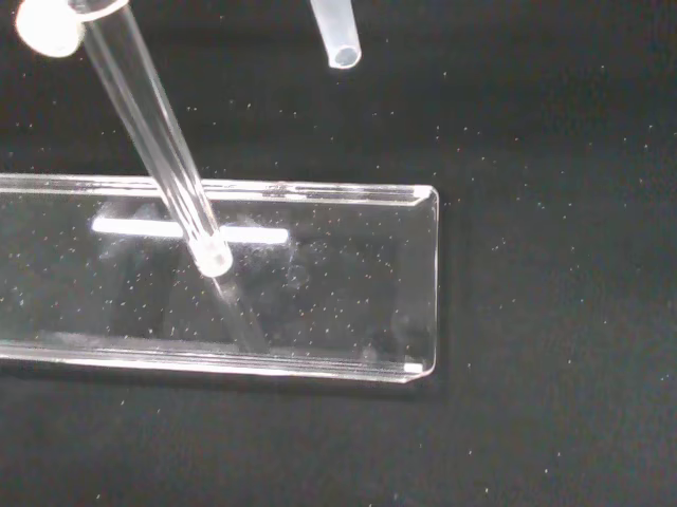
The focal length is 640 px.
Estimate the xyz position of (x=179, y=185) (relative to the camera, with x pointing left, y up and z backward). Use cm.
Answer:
(6.0, 2.6, -24.1)

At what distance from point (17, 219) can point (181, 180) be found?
0.13 meters

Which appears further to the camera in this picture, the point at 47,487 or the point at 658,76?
the point at 658,76

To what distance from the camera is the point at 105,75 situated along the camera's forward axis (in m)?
0.19

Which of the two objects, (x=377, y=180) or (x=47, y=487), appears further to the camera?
(x=377, y=180)

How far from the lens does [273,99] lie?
0.36m

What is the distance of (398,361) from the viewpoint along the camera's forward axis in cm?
26.4

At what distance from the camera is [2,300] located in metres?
0.29

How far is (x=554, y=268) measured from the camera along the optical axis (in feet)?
0.93

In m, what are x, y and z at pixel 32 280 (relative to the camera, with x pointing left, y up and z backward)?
(0.141, -0.012, -0.297)

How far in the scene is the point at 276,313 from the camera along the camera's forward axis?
0.28 meters

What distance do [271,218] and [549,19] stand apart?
0.21 meters

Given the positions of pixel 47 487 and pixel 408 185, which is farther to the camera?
pixel 408 185

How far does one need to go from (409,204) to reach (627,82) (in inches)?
5.54

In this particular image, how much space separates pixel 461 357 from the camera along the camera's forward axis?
0.27 metres

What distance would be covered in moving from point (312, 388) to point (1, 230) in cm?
17.3

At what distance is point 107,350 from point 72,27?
15.8cm

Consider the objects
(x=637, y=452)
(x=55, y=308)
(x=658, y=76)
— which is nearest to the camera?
(x=637, y=452)

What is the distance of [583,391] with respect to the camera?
254 millimetres

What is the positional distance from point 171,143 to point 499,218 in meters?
0.15

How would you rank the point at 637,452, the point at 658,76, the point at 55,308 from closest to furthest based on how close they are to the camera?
the point at 637,452, the point at 55,308, the point at 658,76

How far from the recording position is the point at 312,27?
1.268 ft

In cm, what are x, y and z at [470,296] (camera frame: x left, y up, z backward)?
(-5.6, -1.8, -28.0)
